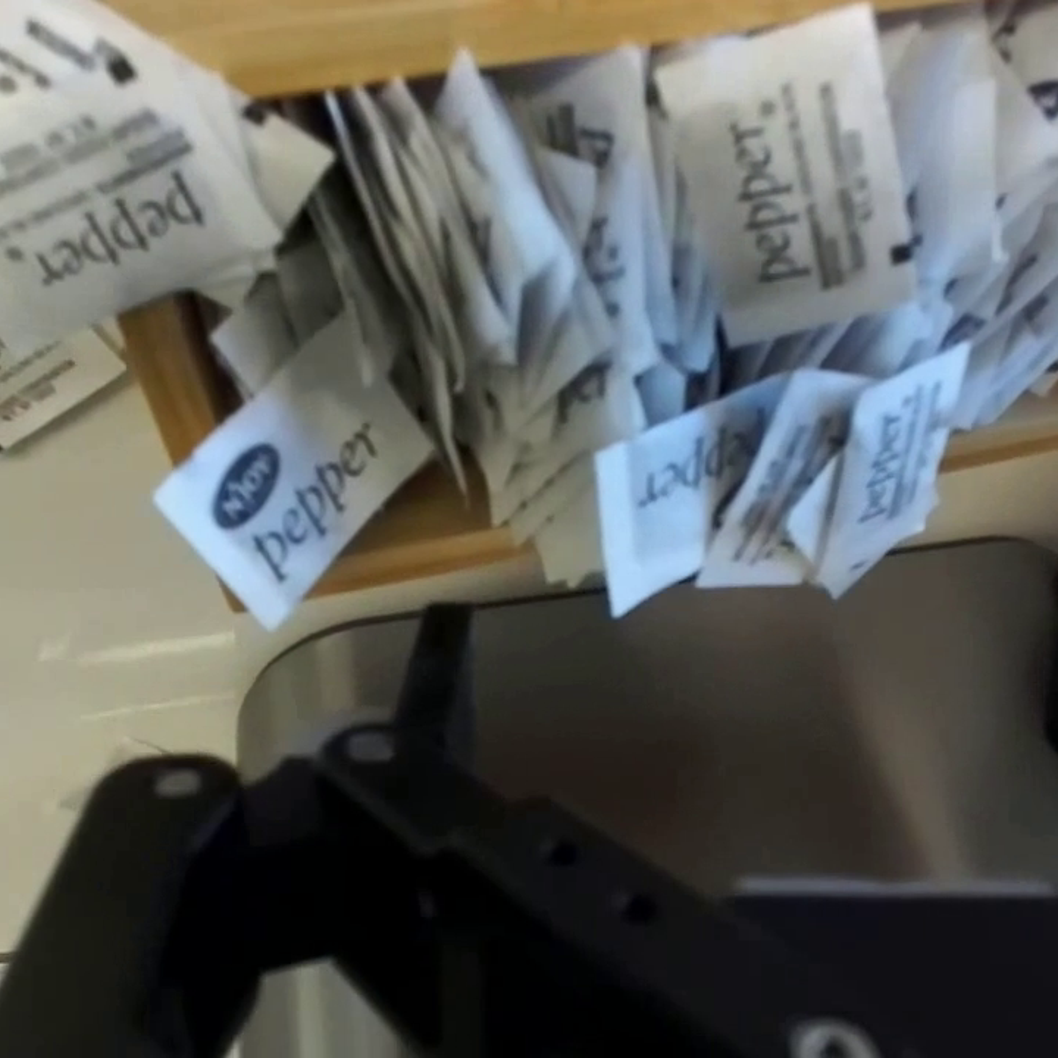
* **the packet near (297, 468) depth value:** 0.146 metres
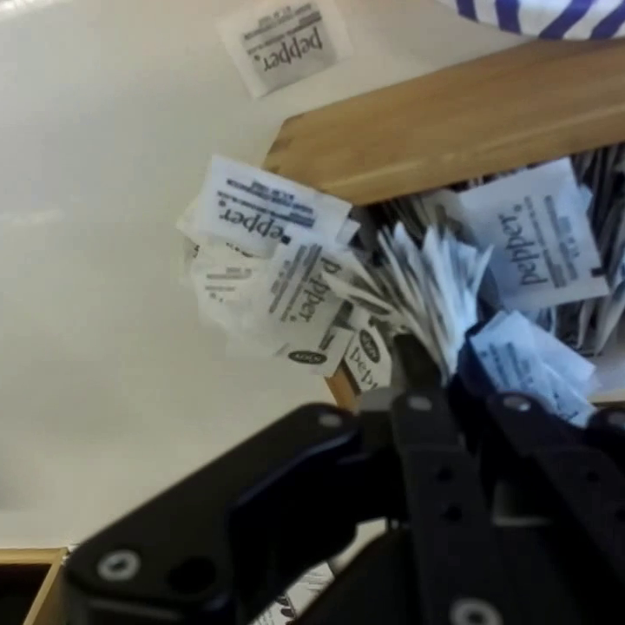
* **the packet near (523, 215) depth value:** 0.156 metres
